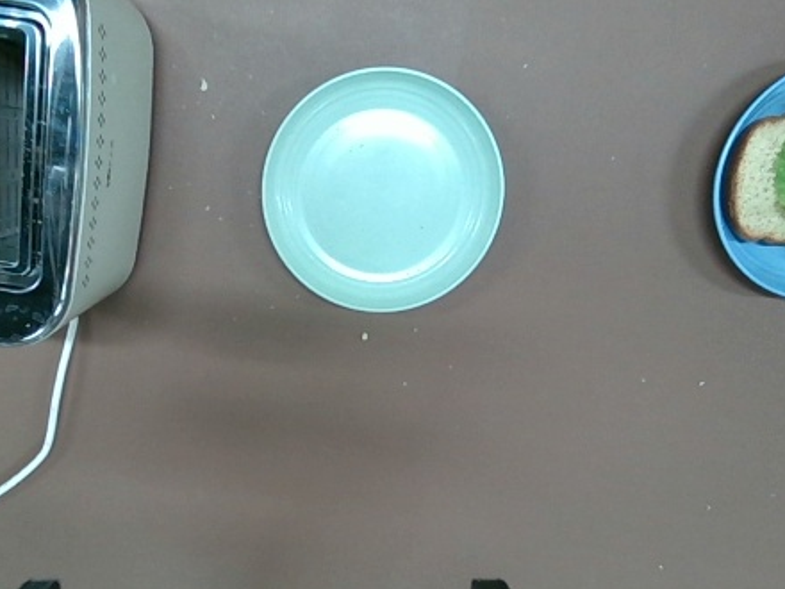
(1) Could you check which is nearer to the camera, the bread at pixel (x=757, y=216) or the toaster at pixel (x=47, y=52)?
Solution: the toaster
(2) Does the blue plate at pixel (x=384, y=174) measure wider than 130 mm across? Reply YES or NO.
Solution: YES
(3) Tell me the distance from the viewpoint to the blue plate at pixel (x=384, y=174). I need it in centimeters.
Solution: approx. 58.2 cm
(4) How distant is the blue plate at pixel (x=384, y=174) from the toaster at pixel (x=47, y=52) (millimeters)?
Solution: approx. 284 mm
